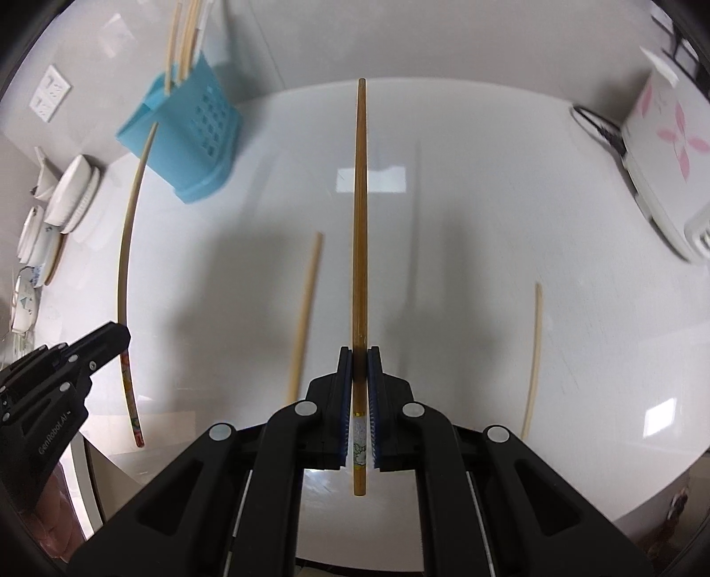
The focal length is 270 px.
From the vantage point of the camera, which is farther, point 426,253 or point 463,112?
point 463,112

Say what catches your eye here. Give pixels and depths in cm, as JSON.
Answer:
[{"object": "blue holder", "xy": [182, 138], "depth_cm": 19.1}, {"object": "darker brown chopstick", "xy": [360, 213], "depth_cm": 12.7}]

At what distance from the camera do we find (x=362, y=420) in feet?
0.40

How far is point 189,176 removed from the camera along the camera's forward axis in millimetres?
229

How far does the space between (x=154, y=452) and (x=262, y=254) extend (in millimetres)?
244

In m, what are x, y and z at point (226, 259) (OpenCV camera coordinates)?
(-0.126, -0.027, 0.234)

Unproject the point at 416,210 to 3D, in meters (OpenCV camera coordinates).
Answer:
(0.046, -0.066, 0.220)

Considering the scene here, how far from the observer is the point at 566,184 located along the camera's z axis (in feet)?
0.68

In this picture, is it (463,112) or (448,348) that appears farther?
(463,112)

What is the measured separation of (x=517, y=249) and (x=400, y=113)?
19.3 cm

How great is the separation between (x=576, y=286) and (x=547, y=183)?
106 millimetres

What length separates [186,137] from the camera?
0.641 ft

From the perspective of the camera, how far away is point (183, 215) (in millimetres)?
264

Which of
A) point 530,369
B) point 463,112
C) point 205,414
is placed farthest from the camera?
point 463,112

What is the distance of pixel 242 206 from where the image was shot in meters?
0.25

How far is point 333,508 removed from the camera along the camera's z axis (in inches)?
6.24

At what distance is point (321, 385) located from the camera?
96 mm

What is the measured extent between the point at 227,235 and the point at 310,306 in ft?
0.39
